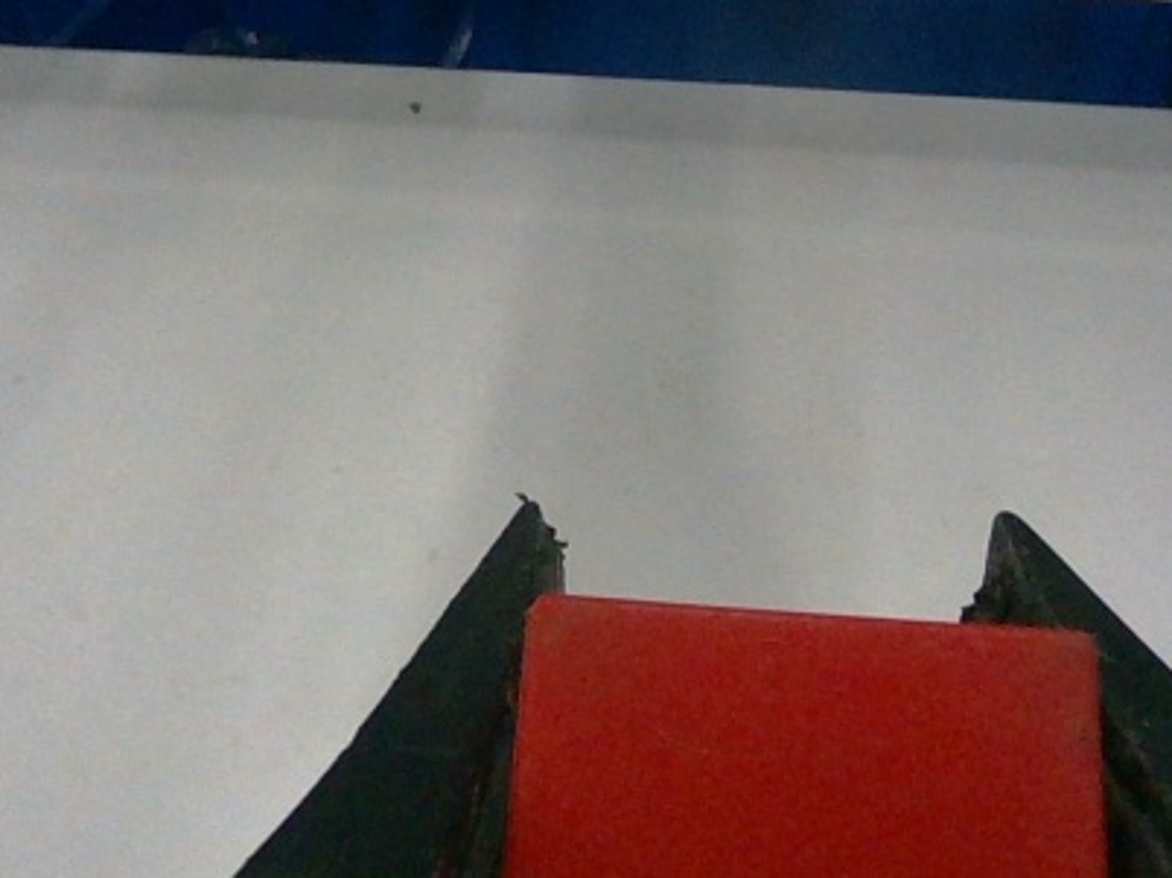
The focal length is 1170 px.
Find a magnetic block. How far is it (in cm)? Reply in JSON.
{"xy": [744, 783], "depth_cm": 6.7}
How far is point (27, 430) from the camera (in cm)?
37.1
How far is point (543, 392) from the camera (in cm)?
37.6
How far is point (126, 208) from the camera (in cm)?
43.5
